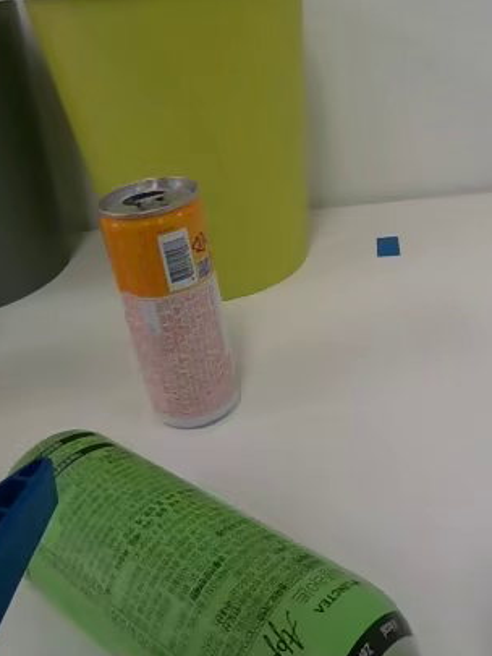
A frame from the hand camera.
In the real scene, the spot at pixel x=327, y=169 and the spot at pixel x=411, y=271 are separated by 172 mm, point to point.
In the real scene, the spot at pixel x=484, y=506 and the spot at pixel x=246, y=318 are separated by 225 mm, point to point.
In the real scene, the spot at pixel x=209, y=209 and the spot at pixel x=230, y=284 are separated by 64 mm, point to point.
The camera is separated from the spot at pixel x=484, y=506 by 289 mm.
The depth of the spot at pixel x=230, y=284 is 488 mm.
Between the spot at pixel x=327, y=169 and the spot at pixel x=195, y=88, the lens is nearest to the spot at pixel x=195, y=88.
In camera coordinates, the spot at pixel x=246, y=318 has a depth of 466 mm.
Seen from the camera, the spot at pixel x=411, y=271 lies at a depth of 487 mm.
